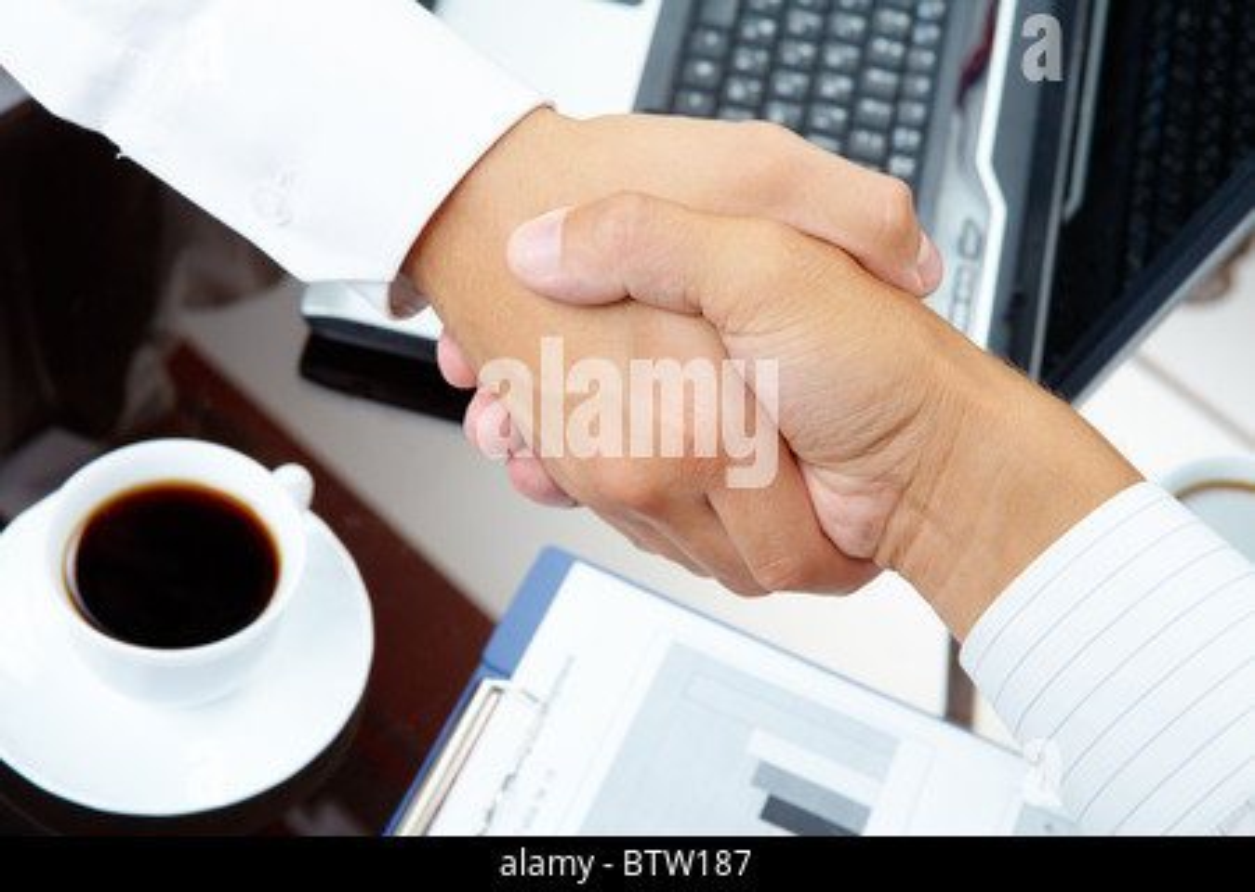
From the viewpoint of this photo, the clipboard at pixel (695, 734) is 79 cm away.
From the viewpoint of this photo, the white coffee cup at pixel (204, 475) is 76 cm away.
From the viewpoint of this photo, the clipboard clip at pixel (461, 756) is 76 cm away.
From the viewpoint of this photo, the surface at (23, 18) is 77 cm away.
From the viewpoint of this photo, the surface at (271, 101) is 77 cm away.
